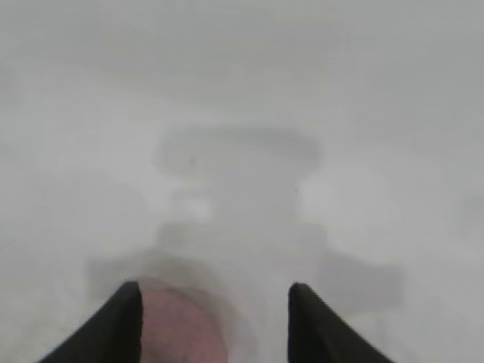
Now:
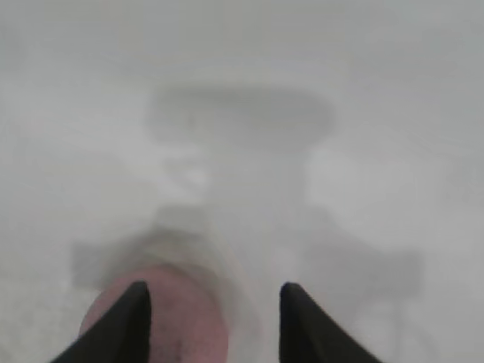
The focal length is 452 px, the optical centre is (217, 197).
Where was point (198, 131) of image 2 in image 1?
[200, 167]
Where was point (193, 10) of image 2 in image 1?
[195, 65]
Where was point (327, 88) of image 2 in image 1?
[311, 129]
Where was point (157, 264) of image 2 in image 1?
[163, 285]
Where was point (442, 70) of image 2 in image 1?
[409, 114]
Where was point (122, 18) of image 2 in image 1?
[135, 71]
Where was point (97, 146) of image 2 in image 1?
[112, 181]
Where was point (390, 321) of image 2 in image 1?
[373, 336]
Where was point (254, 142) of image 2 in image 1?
[249, 176]
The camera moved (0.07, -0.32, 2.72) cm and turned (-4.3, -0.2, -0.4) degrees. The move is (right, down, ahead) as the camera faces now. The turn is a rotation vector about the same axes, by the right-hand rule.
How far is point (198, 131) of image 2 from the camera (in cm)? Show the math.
Match in image 1: (200, 167)
Lens distortion: small
With the camera's turn undone = (200, 167) rotated by (4.3, 0.2, 0.4) degrees = (202, 133)
Parallax in x = 202 − 198 = 4 px, too small to triangulate
Depth by eye ≈ 19.8 cm
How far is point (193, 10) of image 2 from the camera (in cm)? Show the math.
Match in image 1: (195, 65)
Lens distortion: small
With the camera's turn undone = (195, 65) rotated by (4.3, 0.2, 0.4) degrees = (197, 27)
Parallax in y = 27 − 10 = 17 px
Pixels from centre = 27 − 197 = -170 px
Depth = (focal length × move down − pixels from centre × move ahead) ÷ parallax = (452 × (-0.32) − (-170) × 2.72) ÷ 17 = (-144.64 − (-462.4)) ÷ 17 = 317.76 ÷ 17 = 18.7 cm
